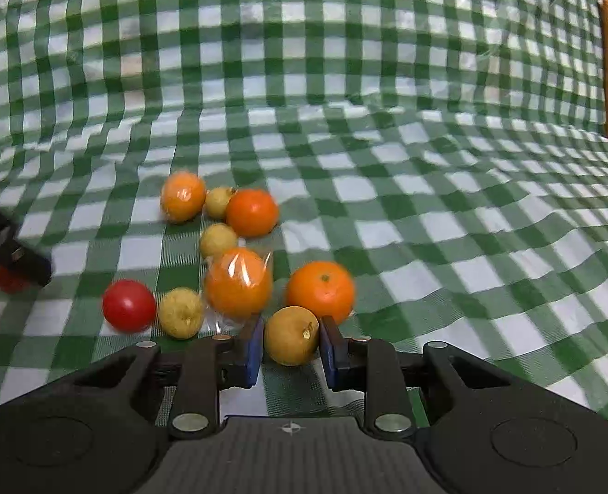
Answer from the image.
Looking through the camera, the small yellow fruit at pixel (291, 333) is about 13cm away.
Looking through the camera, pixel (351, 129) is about 41cm away.
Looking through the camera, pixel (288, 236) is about 25cm away.
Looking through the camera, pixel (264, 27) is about 43cm away.
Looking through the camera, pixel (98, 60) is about 39cm away.
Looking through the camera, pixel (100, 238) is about 24cm away.
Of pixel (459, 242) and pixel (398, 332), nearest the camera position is pixel (398, 332).
